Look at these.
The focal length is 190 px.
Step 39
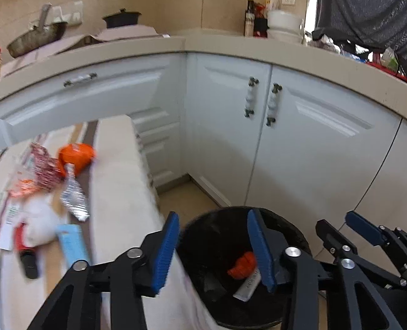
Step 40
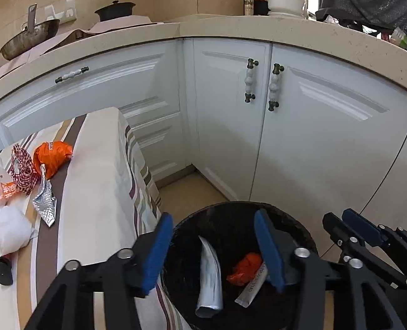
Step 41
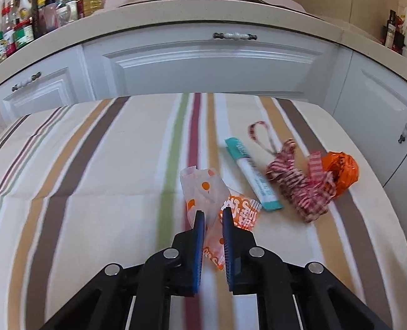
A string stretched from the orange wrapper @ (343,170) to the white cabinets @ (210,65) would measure 0.449 m.
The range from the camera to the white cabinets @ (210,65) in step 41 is 0.473 m.
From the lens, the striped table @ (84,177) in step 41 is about 0.180 m away.
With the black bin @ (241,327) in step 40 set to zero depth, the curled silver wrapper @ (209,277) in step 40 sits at 0.114 m.
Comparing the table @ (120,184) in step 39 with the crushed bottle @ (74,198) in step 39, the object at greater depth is the table.
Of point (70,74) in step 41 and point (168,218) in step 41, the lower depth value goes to point (168,218) in step 41.
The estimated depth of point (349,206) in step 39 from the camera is 0.366 m.
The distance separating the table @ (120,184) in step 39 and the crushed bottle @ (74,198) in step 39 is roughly 0.060 m.
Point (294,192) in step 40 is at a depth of 0.490 m.
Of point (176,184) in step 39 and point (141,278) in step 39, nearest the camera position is point (141,278) in step 39.
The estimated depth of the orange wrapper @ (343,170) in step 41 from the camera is 0.136 m.
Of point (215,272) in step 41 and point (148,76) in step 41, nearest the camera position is point (215,272) in step 41.
